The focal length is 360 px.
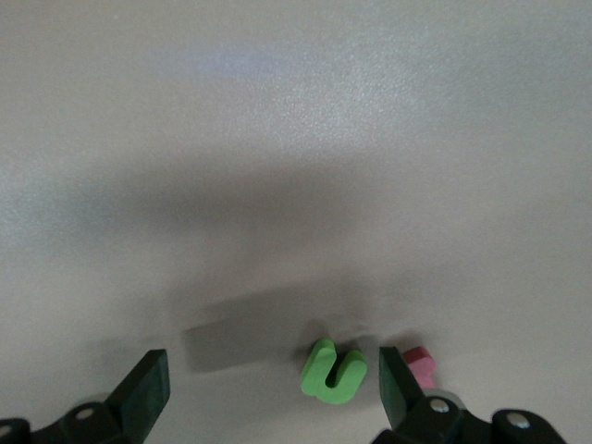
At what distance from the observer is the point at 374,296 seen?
15.3cm

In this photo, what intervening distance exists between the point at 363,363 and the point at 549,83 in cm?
13.4

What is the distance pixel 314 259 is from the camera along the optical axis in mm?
149

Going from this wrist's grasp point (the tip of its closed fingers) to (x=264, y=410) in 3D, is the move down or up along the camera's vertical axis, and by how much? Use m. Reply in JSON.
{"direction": "down", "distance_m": 0.026}

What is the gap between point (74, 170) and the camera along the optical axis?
0.454 feet

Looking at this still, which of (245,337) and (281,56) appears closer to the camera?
(281,56)

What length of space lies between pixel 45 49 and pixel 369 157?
12.6 centimetres

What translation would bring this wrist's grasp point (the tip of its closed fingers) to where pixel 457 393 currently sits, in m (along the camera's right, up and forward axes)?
(0.085, -0.019, 0.001)

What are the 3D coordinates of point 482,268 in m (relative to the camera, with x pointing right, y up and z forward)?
(0.079, -0.019, 0.152)

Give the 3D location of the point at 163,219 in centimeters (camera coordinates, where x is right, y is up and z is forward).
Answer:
(-5.4, 0.2, 14.3)

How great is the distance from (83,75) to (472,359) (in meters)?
0.20

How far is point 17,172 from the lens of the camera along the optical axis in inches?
5.43

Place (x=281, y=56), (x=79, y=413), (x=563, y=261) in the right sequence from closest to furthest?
(x=79, y=413)
(x=281, y=56)
(x=563, y=261)

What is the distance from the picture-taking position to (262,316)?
0.15 meters

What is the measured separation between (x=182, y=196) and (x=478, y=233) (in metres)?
0.12

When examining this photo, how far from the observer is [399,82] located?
13.5cm

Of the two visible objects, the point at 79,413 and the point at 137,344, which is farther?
the point at 137,344

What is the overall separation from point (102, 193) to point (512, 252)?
0.17 m

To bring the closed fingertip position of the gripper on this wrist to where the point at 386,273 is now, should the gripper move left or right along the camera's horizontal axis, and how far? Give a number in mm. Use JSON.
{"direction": "right", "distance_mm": 48}

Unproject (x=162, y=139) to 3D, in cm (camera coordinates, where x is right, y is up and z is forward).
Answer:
(-5.2, 3.2, 13.7)

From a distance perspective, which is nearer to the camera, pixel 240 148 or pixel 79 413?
pixel 79 413

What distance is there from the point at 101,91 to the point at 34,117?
2.8 centimetres

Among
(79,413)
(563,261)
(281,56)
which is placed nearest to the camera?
(79,413)

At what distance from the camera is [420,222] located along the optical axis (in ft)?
0.48

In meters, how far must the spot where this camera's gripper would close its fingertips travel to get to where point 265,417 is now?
0.03

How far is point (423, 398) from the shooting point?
110 mm

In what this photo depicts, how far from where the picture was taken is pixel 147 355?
0.461 ft
